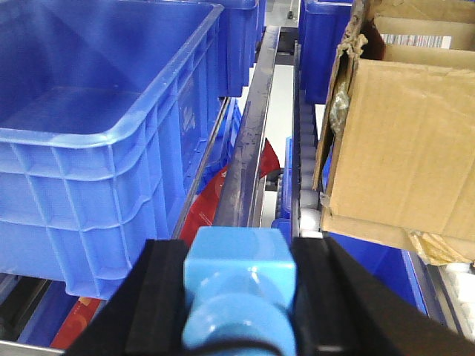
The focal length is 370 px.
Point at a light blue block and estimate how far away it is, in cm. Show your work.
Position in the image: (235, 260)
Edges: (185, 289), (294, 292)
Apparent size = sqrt((294 - 185)**2 + (292 - 289)**2) = 109 px
True size ~ 2.8 cm
Depth = focal length * true size / apparent size = 370 * 2.8 / 109 = 9.5 cm
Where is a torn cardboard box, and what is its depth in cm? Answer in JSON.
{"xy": [401, 142], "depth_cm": 29.6}
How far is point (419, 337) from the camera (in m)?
0.067
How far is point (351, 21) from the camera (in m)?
0.348
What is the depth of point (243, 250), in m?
0.100
